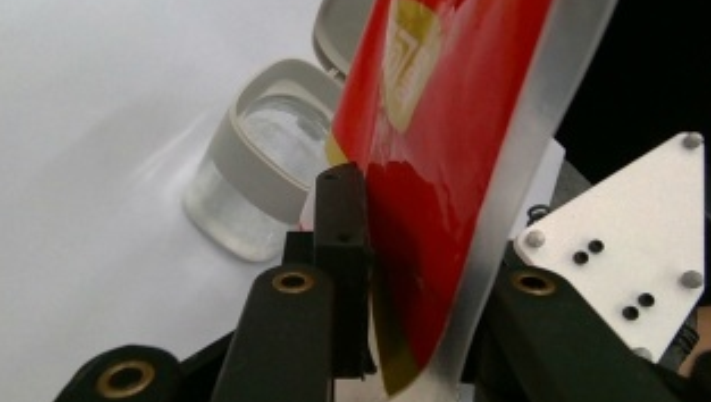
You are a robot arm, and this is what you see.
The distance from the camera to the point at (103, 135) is 303 mm.
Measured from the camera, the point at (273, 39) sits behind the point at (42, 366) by 177 mm.
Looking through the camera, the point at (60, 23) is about 320 mm away.
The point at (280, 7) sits 434 mm from the camera.
